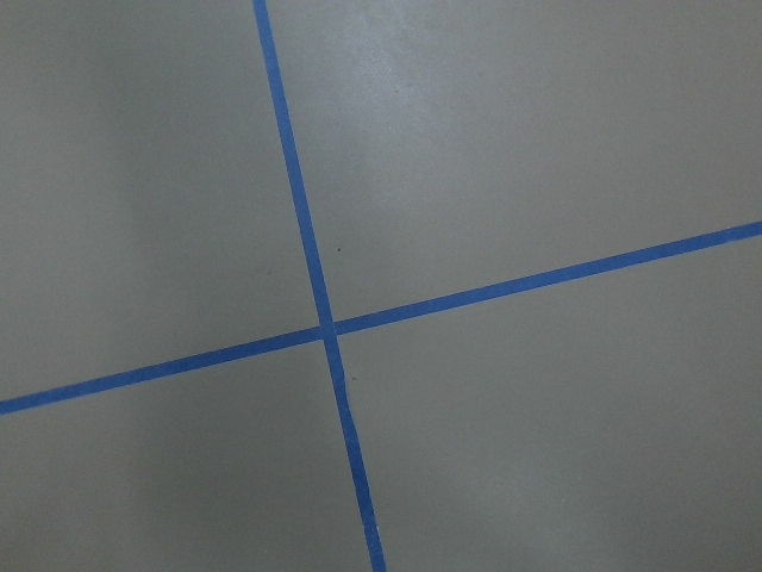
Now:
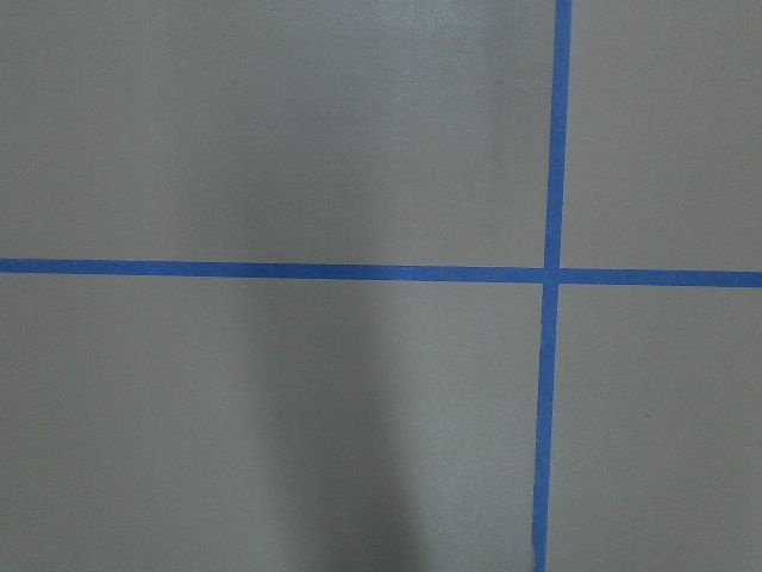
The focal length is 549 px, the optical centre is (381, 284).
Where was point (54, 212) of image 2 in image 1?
[412, 261]
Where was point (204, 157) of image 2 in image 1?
[536, 181]
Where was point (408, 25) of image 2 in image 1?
[675, 38]
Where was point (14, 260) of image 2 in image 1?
[384, 313]
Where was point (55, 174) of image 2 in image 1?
[406, 227]
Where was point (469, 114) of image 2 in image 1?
[745, 95]
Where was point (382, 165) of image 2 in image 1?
[688, 150]
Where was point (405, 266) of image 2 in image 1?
[733, 228]
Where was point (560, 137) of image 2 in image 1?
out of view
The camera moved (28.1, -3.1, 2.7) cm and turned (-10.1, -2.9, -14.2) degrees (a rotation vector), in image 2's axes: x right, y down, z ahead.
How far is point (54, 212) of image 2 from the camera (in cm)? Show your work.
Match in image 1: (412, 261)
Lens distortion: small
Corrected for the turn = (412, 261) rotated by (10.1, 2.9, 14.2) degrees = (458, 175)
Shift in x = 458 - 54 = 404 px
Pixels from centre = 458 - 381 = 77 px
Depth = (focal length * move right - pixels from centre * move ahead) / shift = (549 * 28.1 - 77 * 2.7) / 404 = (15426.9 - 207.9) / 404 = 15219 / 404 = 37.7 cm
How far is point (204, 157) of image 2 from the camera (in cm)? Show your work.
Match in image 1: (536, 181)
Lens distortion: small
Corrected for the turn = (536, 181) rotated by (10.1, 2.9, 14.2) degrees = (608, 123)
Shift in x = 608 - 204 = 404 px
Pixels from centre = 608 - 381 = 227 px
Depth = (focal length * move right - pixels from centre * move ahead) / shift = (549 * 28.1 - 227 * 2.7) / 404 = (15426.9 - 612.9) / 404 = 14814 / 404 = 36.7 cm
